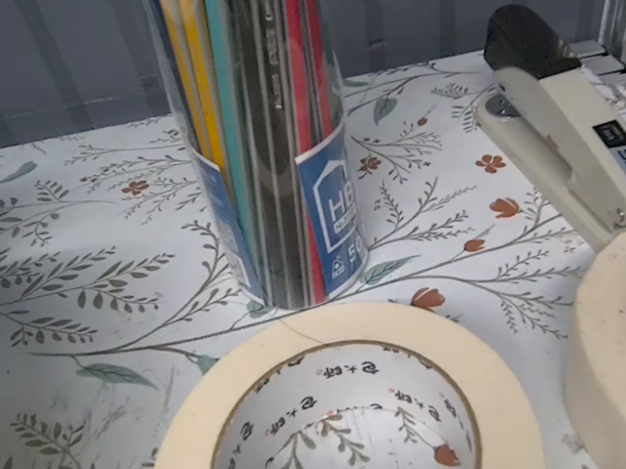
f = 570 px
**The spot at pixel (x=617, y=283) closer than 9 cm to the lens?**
No.

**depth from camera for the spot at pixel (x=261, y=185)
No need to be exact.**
24 cm.

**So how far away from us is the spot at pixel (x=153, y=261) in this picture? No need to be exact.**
32 cm.

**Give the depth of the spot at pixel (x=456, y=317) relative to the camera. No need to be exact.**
25 cm.

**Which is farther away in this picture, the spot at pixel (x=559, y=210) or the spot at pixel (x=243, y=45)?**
The spot at pixel (x=559, y=210).

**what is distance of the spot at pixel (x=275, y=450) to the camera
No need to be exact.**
21 cm.

